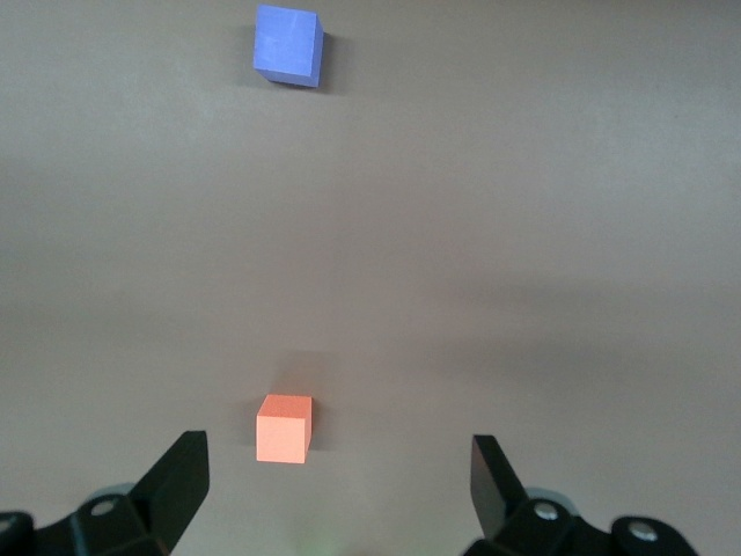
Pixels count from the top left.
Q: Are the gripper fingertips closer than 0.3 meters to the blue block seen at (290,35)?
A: No
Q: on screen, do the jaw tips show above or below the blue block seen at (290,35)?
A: Below
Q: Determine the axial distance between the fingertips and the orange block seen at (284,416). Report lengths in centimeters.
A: 37.9 centimeters
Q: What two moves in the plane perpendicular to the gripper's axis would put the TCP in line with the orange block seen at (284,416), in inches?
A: 3.8 inches left, 6.1 inches down
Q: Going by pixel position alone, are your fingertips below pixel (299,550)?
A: No
